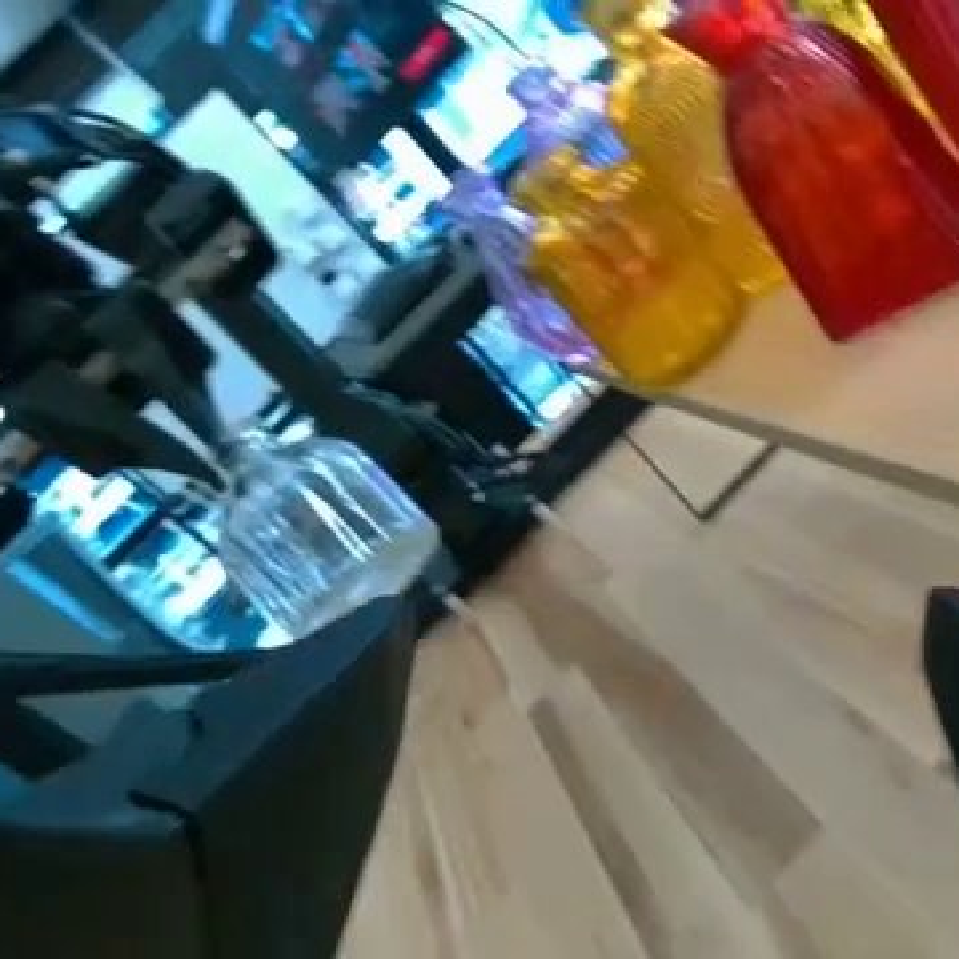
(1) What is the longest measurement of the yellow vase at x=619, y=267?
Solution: 10.0cm
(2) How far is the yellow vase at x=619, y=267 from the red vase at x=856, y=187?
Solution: 10.4cm
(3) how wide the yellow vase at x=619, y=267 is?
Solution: 5.9cm
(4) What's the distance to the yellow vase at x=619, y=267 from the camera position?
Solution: 33.0cm
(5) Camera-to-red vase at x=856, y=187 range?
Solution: 25.0cm
